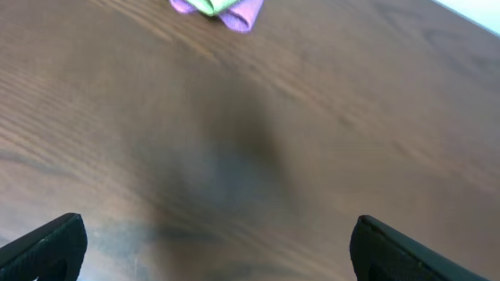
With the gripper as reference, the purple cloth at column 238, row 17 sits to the right.
